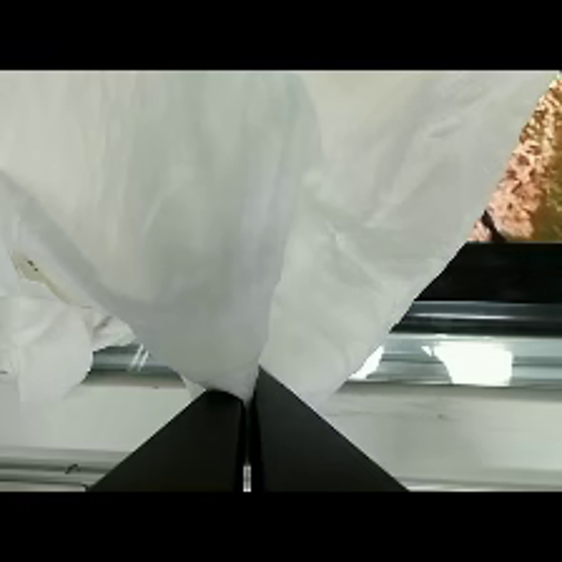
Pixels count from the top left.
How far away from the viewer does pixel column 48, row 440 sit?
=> Approximately 46.3cm.
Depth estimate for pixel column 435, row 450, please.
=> Approximately 42.4cm.
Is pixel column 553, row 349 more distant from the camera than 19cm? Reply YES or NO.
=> YES.
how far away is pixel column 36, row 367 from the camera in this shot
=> Approximately 36.9cm.
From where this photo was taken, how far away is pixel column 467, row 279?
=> Approximately 37.0cm.
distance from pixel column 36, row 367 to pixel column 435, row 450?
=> Approximately 28.7cm.
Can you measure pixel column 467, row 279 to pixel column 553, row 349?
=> Approximately 7.7cm.
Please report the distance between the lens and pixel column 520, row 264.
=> Approximately 36.1cm.
